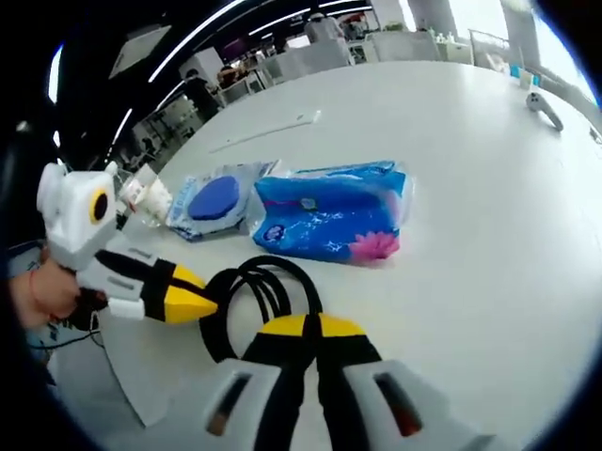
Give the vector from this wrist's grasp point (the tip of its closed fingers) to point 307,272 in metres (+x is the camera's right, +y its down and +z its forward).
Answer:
(-0.013, -0.019, 0.030)

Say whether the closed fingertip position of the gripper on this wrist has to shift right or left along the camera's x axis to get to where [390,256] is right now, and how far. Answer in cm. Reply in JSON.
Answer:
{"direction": "right", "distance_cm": 5.0}

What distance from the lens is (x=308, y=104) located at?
395mm

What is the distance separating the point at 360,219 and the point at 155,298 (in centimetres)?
17.5

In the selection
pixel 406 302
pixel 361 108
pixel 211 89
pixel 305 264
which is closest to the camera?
pixel 406 302

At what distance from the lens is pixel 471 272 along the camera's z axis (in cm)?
10.6

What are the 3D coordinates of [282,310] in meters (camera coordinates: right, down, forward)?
(-0.021, 0.065, 0.144)

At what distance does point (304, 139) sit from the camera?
0.292 m

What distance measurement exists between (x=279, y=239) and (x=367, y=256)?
0.258 feet

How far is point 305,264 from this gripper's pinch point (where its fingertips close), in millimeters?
46

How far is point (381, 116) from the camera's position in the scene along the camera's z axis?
0.263 metres

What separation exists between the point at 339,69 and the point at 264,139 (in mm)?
597

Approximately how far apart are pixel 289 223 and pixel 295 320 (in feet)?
0.340

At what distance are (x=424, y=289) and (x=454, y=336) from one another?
0.042 m

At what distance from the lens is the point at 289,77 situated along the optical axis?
3.451ft

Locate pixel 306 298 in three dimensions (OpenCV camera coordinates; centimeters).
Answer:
(-0.3, 5.5, 14.7)

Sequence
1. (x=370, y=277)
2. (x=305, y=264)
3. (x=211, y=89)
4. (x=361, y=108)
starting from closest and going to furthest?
1. (x=370, y=277)
2. (x=305, y=264)
3. (x=361, y=108)
4. (x=211, y=89)

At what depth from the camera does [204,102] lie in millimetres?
2563

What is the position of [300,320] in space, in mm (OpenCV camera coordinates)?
(-5, 48, 93)

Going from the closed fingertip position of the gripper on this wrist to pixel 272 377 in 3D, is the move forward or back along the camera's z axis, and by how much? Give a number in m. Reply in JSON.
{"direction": "back", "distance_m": 0.077}

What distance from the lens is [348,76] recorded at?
482 millimetres

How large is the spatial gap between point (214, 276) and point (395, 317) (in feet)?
0.508

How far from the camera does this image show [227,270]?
0.168 metres

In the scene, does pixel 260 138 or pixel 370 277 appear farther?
pixel 260 138

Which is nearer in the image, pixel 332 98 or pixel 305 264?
pixel 305 264

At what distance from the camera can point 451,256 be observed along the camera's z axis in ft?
0.395
